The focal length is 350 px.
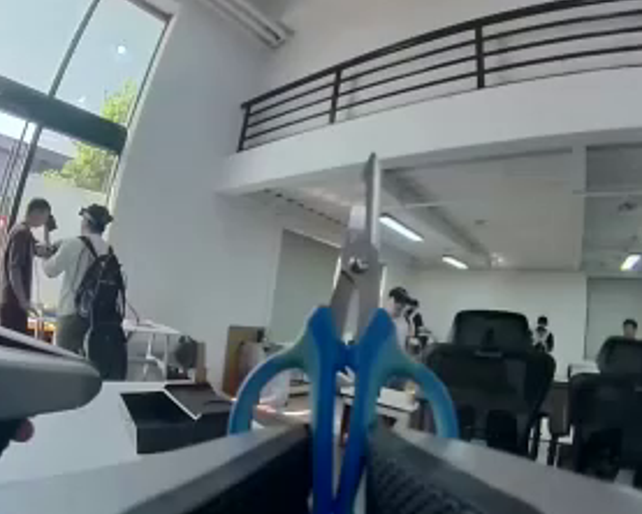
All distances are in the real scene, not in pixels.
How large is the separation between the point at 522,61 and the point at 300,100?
239.7 cm

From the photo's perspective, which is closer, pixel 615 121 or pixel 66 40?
pixel 615 121

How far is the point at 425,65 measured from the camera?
278.0cm

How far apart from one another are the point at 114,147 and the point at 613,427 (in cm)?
443.7

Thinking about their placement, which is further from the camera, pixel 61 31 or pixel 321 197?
pixel 321 197

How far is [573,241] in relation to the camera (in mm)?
4260

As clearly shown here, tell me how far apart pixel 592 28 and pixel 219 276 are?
4476mm

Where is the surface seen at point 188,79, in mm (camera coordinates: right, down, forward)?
(-1593, -2098, 3801)

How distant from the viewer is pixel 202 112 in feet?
13.040

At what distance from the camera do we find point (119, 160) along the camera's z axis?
345.4 centimetres

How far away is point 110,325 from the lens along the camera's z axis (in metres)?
2.046

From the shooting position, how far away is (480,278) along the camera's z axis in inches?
233.37

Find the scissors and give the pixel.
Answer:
(346,366)

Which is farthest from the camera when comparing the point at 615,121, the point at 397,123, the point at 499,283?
the point at 499,283

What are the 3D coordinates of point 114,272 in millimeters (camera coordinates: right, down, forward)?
(-1348, 99, 2127)

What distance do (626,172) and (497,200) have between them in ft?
4.552

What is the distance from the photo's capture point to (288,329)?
5.269 metres

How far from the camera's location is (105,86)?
331.1cm
